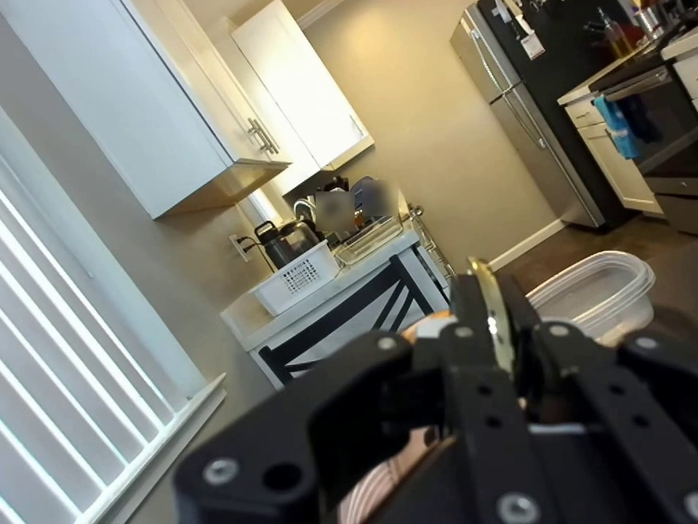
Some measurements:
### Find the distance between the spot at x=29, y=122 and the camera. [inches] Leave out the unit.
57.0

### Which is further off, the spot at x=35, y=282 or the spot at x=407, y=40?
spot at x=407, y=40

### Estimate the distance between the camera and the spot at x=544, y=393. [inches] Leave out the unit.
4.7

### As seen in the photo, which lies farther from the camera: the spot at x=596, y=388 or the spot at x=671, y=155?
spot at x=671, y=155

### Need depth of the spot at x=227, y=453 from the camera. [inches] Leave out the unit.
3.6

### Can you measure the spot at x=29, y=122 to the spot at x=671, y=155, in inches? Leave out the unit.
105.4

